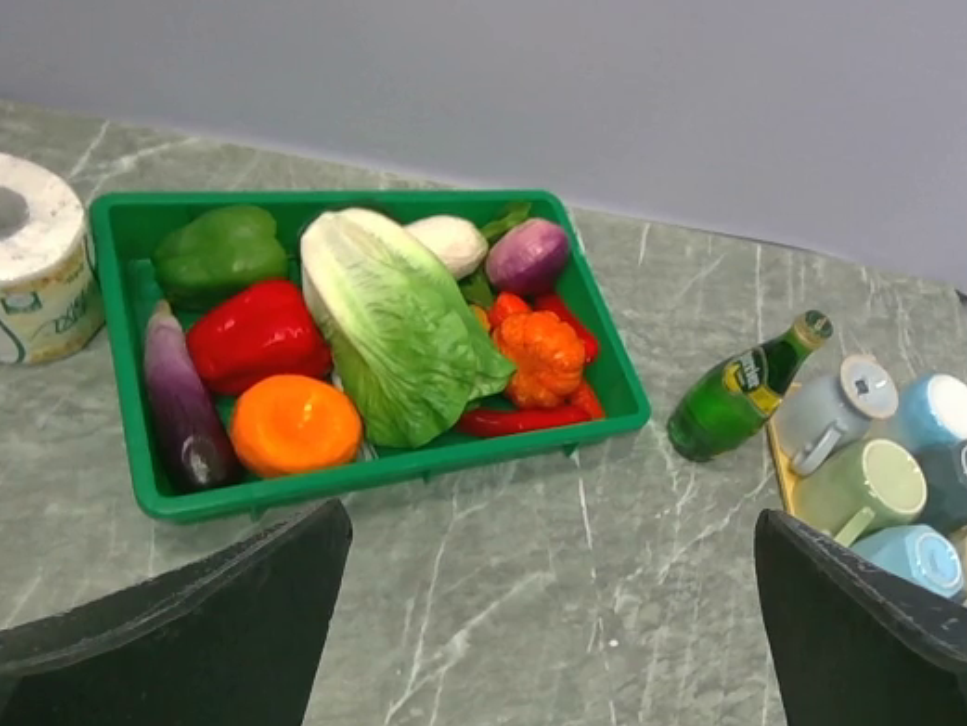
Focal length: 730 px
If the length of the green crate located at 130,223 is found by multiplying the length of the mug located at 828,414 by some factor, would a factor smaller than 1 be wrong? yes
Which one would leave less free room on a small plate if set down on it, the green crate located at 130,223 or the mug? the green crate
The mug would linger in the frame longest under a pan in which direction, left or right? right
